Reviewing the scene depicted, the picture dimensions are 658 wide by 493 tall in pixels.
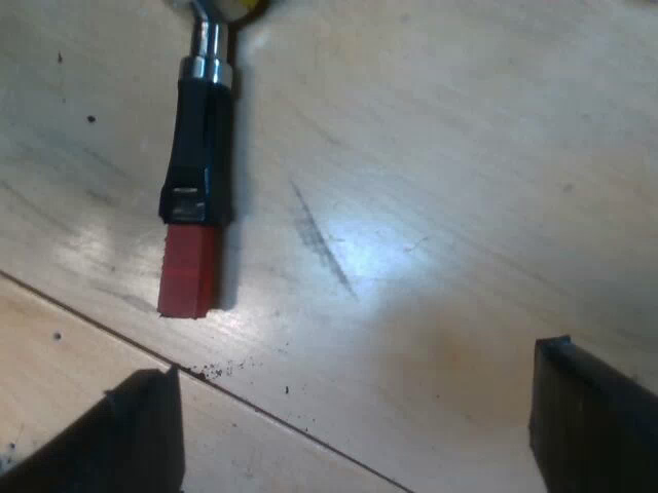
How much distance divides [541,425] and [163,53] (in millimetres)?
296

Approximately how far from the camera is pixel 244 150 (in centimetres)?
32.8

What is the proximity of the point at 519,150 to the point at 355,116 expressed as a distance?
0.270 ft

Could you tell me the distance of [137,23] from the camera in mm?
338

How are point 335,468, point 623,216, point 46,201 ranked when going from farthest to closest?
1. point 46,201
2. point 335,468
3. point 623,216

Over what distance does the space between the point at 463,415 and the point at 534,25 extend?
0.192m

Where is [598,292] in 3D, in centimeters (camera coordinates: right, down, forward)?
(12.3, 1.6, 29.8)

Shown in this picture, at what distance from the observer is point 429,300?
1.025ft

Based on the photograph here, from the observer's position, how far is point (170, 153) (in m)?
0.336

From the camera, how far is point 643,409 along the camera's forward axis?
0.267 feet

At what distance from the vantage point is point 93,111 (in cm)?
34.4

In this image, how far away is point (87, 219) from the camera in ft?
1.131

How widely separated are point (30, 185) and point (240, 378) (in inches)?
6.27

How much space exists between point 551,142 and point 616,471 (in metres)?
0.243

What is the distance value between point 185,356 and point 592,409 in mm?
276

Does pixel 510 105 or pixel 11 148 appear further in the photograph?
pixel 11 148

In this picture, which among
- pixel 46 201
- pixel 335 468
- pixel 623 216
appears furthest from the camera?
pixel 46 201

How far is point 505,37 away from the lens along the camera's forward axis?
304 millimetres

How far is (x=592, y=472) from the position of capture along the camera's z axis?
0.291 ft

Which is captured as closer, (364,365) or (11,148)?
(364,365)

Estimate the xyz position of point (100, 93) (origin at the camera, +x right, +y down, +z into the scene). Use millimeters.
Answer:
(-129, -89, 343)

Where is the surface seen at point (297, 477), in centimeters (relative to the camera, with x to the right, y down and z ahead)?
(-2.1, 11.3, 32.5)

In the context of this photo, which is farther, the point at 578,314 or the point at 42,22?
the point at 42,22
